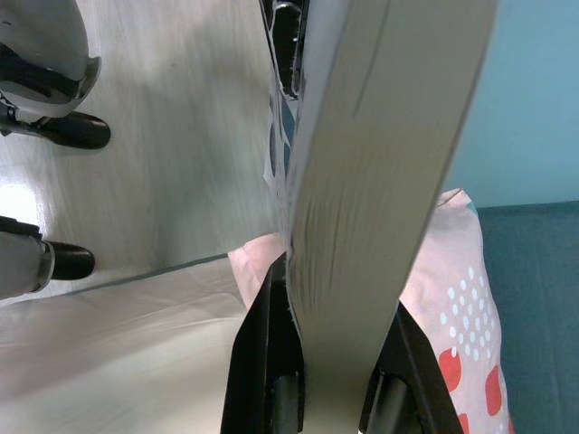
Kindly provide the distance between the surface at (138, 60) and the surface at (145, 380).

630 millimetres

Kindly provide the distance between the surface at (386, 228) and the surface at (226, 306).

404 millimetres

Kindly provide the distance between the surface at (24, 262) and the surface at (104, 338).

107 millimetres

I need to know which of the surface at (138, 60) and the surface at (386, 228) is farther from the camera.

the surface at (138, 60)

